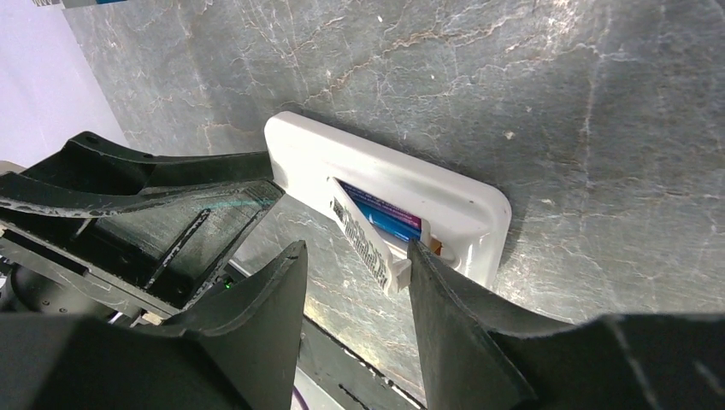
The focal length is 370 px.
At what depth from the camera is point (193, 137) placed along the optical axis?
1.048ft

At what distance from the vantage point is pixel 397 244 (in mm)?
152

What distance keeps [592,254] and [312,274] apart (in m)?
0.20

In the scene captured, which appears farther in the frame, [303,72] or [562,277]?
[303,72]

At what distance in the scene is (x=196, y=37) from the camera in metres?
0.23

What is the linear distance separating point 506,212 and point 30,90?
597 millimetres

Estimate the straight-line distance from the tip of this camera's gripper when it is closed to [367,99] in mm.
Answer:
63

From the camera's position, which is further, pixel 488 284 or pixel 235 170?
pixel 235 170

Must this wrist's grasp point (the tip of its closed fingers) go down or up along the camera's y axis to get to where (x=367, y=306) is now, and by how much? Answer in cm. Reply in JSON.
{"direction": "down", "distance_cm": 5.1}

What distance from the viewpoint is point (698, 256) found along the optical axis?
102 mm

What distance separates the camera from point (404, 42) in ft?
0.43

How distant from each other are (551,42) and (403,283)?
0.09 meters

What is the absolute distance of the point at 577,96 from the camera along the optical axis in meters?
0.10

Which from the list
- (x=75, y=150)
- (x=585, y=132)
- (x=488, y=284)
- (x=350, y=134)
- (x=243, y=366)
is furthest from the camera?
(x=75, y=150)

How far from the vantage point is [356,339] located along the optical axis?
28.9cm

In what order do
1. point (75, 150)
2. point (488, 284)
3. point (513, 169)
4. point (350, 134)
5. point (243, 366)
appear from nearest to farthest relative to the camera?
point (243, 366) < point (513, 169) < point (488, 284) < point (350, 134) < point (75, 150)

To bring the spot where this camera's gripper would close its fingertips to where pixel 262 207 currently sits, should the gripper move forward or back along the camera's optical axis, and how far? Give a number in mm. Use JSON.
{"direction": "forward", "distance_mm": 37}

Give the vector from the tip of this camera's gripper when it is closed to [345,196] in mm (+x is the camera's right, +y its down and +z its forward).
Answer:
(-5, -21, 9)

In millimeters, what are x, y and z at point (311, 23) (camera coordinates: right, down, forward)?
(-21, -79, 159)

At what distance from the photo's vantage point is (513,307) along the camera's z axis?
8.3cm

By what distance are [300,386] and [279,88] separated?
40.9 centimetres

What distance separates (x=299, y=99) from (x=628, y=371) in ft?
0.59

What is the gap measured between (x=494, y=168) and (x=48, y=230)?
19.2 cm

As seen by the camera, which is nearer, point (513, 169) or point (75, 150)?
point (513, 169)

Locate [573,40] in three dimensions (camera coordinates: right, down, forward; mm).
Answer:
(56, -44, 97)

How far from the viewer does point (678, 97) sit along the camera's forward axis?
8.8cm

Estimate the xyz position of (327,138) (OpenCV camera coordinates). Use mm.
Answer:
(-15, -31, 169)
